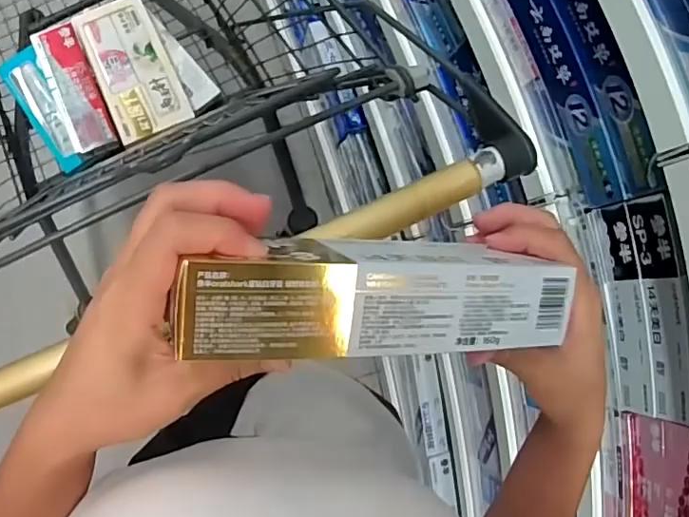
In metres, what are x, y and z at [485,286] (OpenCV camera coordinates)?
(0.066, 0.012, 0.264)

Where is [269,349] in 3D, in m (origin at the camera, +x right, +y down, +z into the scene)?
(-0.029, 0.036, 0.228)

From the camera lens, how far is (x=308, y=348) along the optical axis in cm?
23.4

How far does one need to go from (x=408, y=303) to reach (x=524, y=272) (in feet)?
0.219

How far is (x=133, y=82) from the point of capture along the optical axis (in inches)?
31.30

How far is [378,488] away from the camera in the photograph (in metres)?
0.257

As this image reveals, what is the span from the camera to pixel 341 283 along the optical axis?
0.235 meters

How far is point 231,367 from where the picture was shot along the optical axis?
9.28 inches

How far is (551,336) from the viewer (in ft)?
0.960

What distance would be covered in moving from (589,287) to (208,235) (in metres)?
0.211

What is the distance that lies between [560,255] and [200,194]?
190 mm

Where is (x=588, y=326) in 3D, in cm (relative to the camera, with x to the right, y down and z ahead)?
(13.9, 3.5, 30.3)

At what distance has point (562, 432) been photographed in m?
0.328

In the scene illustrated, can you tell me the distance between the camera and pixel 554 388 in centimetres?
30.9

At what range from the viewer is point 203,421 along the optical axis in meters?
0.390

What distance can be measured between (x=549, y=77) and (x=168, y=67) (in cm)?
55.3
